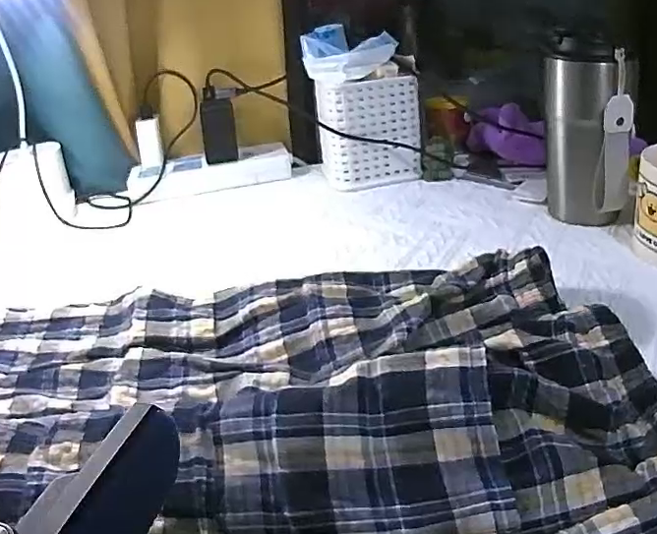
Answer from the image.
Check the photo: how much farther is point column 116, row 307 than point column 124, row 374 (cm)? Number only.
8
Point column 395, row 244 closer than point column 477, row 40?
yes
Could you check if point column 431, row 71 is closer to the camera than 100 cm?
yes
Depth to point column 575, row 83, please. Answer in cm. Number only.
44
